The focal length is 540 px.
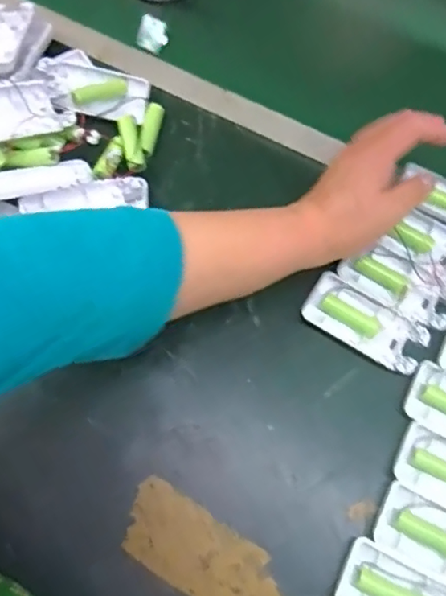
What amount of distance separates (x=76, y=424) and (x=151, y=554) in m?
0.104

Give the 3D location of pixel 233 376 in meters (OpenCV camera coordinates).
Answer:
(0.008, 0.060, 0.420)

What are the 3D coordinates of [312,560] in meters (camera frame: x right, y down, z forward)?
(0.062, 0.180, 0.376)

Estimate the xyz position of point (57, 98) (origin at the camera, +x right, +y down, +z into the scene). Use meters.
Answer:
(-0.140, -0.170, 0.466)

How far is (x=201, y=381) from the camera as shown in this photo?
0.418 meters

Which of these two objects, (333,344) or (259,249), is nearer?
(259,249)

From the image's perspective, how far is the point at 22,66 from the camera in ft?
1.587

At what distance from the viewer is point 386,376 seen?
417 millimetres

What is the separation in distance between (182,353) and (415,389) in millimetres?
179

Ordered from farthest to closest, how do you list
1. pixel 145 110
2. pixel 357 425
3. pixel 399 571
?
1. pixel 145 110
2. pixel 357 425
3. pixel 399 571

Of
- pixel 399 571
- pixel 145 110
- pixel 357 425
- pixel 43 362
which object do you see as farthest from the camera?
pixel 145 110

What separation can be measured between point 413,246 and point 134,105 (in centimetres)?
27.3

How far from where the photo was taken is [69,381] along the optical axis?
40.7 cm

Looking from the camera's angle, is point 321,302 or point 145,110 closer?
point 321,302

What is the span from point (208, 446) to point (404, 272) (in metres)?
0.208

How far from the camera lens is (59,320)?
0.306 m

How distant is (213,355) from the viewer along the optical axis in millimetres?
425

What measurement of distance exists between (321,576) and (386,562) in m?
0.045

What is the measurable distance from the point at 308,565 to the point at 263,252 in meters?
0.217

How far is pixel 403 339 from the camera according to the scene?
0.426 m

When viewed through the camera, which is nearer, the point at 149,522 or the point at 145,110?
the point at 149,522

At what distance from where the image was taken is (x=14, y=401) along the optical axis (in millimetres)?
397

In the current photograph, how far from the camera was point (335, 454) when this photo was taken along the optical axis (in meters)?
0.403
